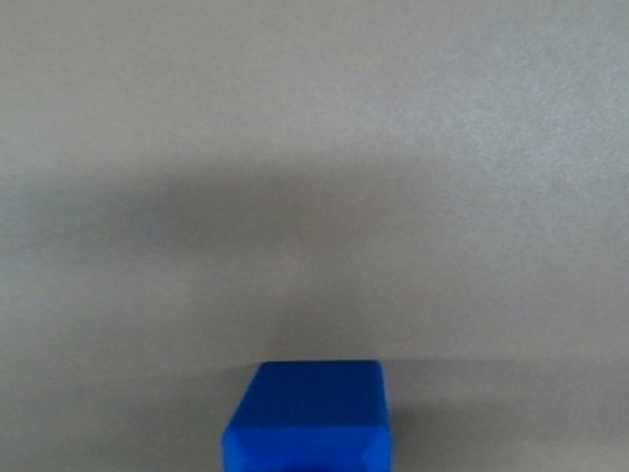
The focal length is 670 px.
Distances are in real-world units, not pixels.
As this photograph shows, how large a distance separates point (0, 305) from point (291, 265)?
4.31 inches

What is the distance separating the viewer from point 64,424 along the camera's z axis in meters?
0.256

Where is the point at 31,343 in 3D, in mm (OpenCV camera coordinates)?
(-105, 40, 254)

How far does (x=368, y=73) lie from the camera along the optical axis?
0.232m

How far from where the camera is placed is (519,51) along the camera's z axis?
226 millimetres

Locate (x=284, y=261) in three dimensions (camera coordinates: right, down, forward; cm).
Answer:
(-1.0, 1.0, 24.1)

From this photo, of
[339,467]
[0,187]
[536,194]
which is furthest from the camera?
[0,187]

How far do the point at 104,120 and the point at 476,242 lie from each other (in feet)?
0.449

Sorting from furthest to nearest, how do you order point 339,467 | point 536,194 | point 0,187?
point 0,187, point 536,194, point 339,467

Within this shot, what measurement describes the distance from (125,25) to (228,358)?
12.1 cm

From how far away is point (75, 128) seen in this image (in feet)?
0.803

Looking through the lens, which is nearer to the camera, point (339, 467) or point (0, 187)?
point (339, 467)

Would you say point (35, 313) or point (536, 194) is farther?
point (35, 313)

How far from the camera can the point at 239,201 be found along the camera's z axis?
24.1cm

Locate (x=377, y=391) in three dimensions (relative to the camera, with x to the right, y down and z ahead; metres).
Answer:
(0.020, 0.049, 0.205)

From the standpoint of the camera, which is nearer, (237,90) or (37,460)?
(237,90)

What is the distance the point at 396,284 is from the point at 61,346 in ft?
0.416

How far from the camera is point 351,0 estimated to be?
0.757 ft

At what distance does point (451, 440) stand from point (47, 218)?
16.8 centimetres

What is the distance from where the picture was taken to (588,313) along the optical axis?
0.231 metres

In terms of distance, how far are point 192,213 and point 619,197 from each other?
15.0cm

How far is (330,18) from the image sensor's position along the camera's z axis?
0.761ft

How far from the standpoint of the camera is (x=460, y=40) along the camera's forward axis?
0.748 ft
